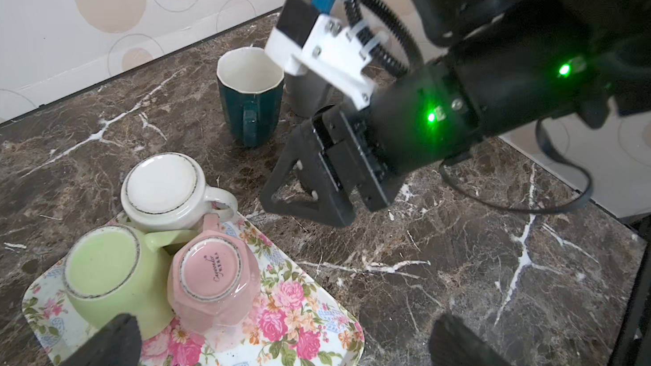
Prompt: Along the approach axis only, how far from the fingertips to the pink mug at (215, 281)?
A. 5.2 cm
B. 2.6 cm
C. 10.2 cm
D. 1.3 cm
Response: C.

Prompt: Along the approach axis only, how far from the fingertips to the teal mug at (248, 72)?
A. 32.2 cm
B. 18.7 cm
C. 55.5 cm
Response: A.

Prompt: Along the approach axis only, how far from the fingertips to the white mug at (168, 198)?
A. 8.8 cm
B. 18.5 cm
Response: B.

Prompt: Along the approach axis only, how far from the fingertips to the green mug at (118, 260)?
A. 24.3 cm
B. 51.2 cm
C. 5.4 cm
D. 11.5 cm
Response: D.

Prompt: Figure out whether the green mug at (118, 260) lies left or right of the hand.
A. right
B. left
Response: B.

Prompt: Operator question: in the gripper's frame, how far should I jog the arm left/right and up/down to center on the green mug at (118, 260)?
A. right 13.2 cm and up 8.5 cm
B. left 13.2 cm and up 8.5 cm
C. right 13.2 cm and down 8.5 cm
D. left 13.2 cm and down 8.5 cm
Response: D.

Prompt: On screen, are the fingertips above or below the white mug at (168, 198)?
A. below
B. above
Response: A.

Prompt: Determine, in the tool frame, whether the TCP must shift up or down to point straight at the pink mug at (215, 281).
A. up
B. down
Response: B.

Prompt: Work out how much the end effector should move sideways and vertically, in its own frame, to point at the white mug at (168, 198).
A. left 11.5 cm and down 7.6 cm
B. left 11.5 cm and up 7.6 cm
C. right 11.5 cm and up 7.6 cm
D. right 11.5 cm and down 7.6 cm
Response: A.

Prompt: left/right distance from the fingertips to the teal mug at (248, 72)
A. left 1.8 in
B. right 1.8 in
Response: A.

